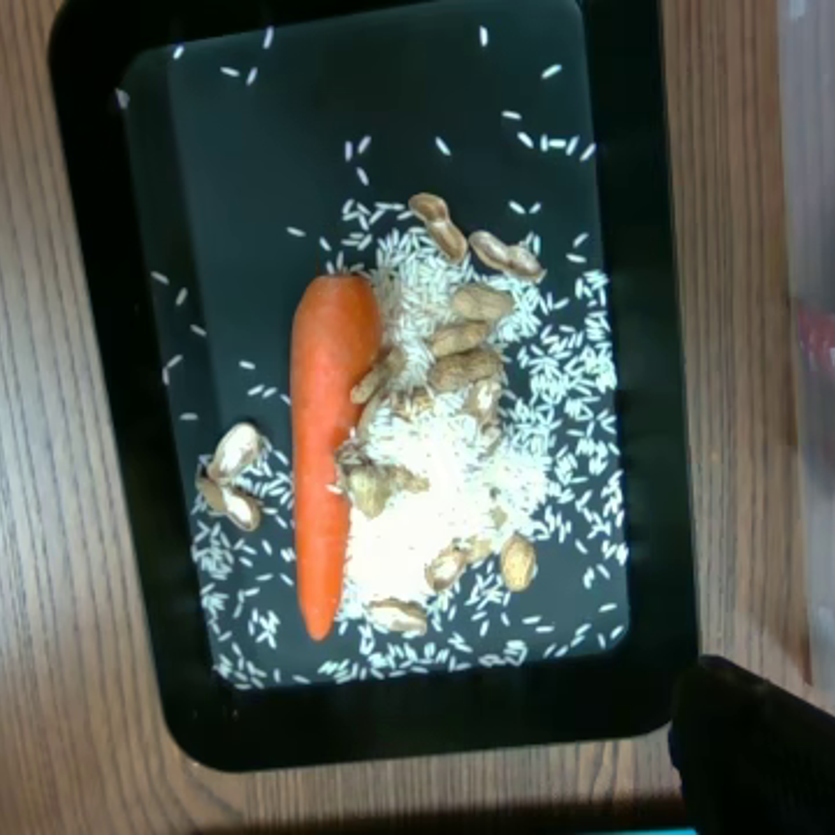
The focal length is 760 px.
would 60 mm of forward travel leave the gripper short of the black tray at (590, 696)

yep

would 100 mm of forward travel leave the gripper short of the carrot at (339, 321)

yep

To line the hand up with the black tray at (590, 696), how far left or right, and how far up or down?

right 107 mm / down 155 mm

distance left right from fingers to the carrot?

right 8 mm

